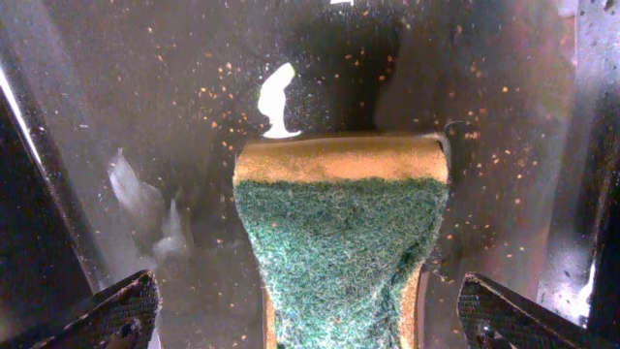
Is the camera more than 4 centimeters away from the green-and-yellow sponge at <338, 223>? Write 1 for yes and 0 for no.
1
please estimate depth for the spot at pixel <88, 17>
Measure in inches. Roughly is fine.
I'd estimate 3 inches.
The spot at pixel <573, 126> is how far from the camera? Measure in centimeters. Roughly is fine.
The depth is 9 centimeters.
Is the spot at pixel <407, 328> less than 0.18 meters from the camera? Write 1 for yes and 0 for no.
1
